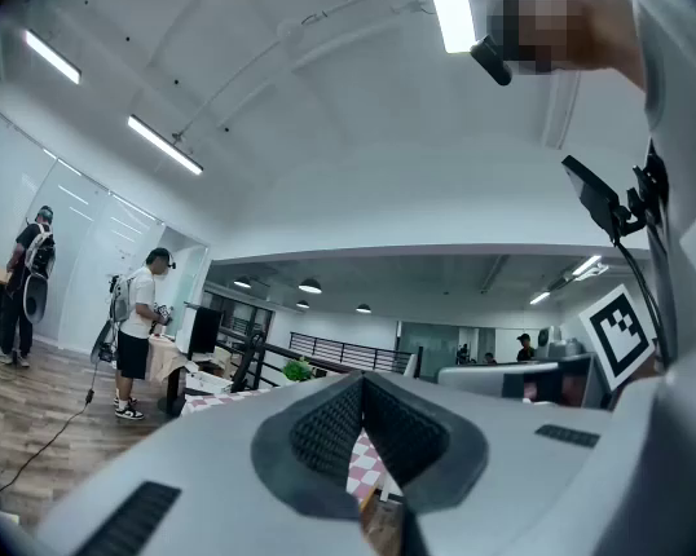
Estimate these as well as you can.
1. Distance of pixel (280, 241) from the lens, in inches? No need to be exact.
104 inches
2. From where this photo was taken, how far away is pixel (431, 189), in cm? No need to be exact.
183 centimeters
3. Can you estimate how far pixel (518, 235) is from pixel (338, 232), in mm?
1780 millimeters
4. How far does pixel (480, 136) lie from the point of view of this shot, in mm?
1722 millimeters
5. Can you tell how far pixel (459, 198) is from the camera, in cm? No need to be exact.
165 centimeters
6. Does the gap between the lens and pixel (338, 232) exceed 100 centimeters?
yes
